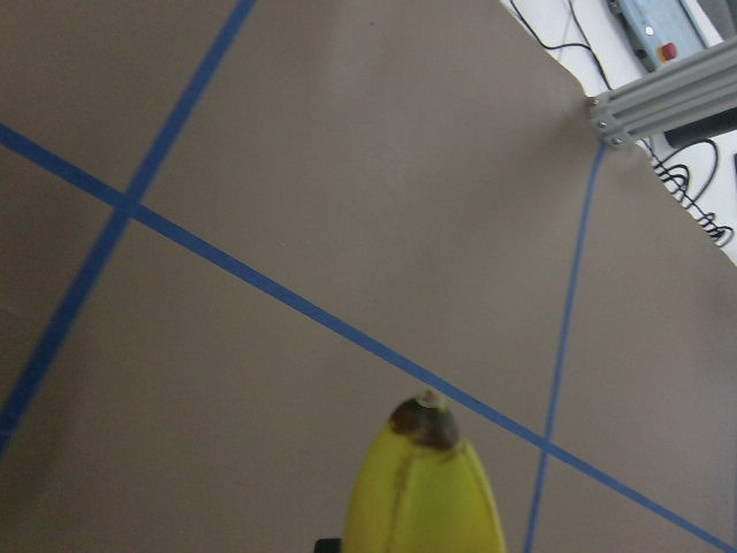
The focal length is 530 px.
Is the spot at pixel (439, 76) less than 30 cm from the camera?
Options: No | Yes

No

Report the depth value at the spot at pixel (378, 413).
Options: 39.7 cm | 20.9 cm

39.7 cm

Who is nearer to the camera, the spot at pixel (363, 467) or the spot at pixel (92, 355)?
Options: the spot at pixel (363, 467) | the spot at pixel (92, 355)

the spot at pixel (363, 467)

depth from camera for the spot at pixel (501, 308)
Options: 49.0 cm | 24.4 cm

49.0 cm

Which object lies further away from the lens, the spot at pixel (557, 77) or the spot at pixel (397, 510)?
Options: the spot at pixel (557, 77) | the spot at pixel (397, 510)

the spot at pixel (557, 77)

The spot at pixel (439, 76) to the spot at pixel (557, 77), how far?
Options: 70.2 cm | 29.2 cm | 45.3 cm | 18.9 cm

18.9 cm

